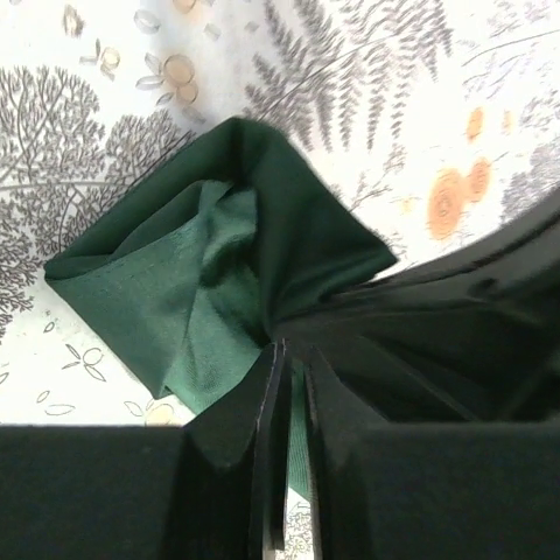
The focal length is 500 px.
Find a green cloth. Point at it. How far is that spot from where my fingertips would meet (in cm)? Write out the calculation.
Where the fingertips would meet: at (293, 348), depth ≈ 14.9 cm
Green cloth: at (228, 242), depth ≈ 17.3 cm
Forward = object depth - fingertip depth = 17.3 - 14.9 = 2.4 cm
Right of the fingertips ≈ -2.3 cm
Down from the fingertips ≈ -3.4 cm
Straight-line distance = √(forward² + right² + down²) = √(2.4² + (-2.3)² + (-3.4)²) = 4.8 cm
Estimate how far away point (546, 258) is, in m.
0.12
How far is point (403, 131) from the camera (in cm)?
26.9
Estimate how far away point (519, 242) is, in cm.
13.9
